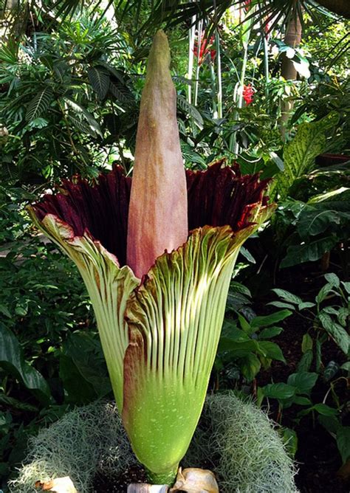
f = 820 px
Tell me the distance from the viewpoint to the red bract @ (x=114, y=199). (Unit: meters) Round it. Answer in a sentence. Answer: Looking through the camera, the red bract @ (x=114, y=199) is about 2.70 m away.
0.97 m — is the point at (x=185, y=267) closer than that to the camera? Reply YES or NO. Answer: NO
